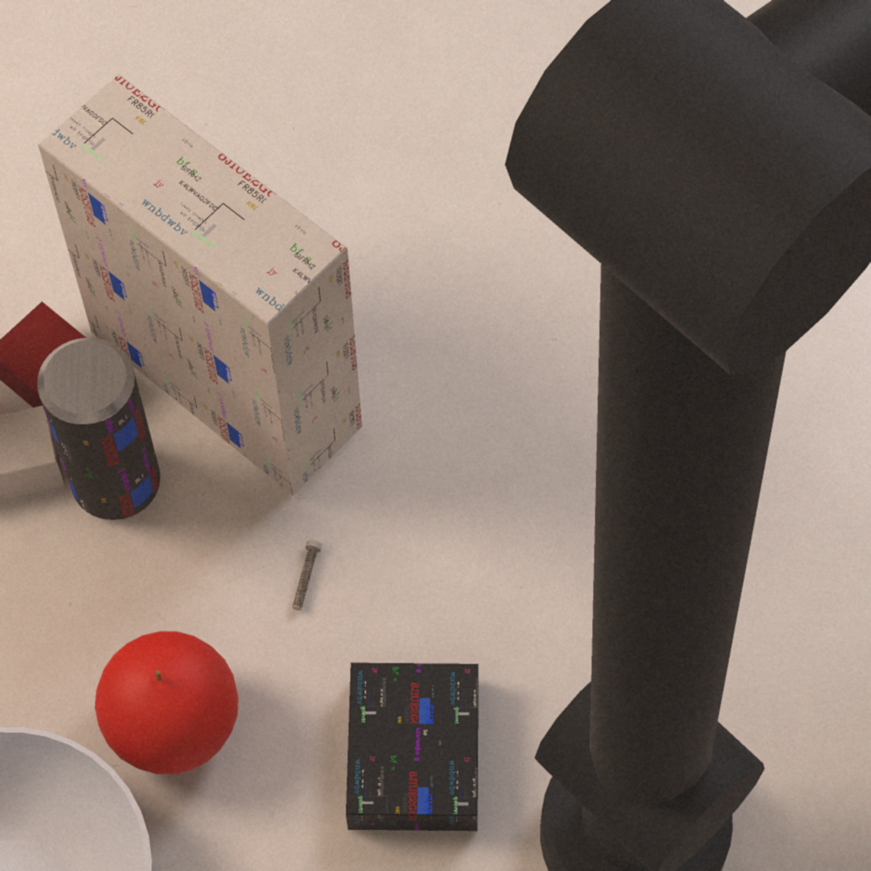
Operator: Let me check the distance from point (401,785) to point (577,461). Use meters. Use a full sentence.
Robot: distance from point (401,785) to point (577,461) is roughly 0.24 m
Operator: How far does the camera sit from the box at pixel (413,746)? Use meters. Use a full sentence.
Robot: From the lens, the box at pixel (413,746) is about 1.31 m away.
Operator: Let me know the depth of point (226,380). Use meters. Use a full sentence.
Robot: Point (226,380) is at a depth of 1.34 m.
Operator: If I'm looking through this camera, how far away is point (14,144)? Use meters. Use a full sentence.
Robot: In this image, the depth of point (14,144) is roughly 1.53 m.
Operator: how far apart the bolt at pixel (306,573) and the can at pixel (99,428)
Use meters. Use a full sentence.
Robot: The straight-line distance between the bolt at pixel (306,573) and the can at pixel (99,428) is 0.16 m.
